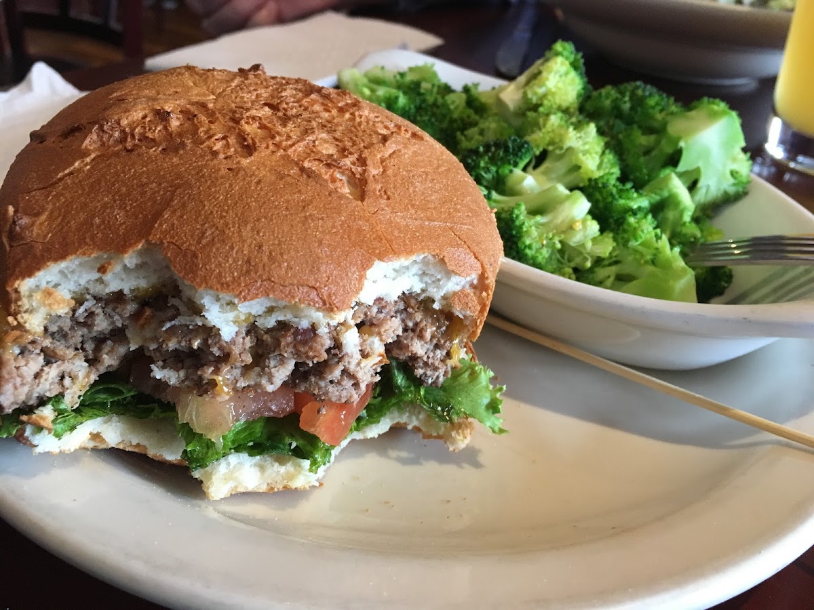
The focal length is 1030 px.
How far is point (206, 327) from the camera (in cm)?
22.8
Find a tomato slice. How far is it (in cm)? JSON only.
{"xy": [330, 416], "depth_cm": 24.3}
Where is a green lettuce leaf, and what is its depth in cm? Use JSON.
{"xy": [285, 428], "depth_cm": 24.5}
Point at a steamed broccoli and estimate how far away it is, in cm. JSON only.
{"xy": [583, 168], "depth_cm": 31.2}
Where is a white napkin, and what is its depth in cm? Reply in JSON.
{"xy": [298, 45], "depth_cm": 43.3}
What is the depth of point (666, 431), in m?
0.267
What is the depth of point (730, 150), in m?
0.333
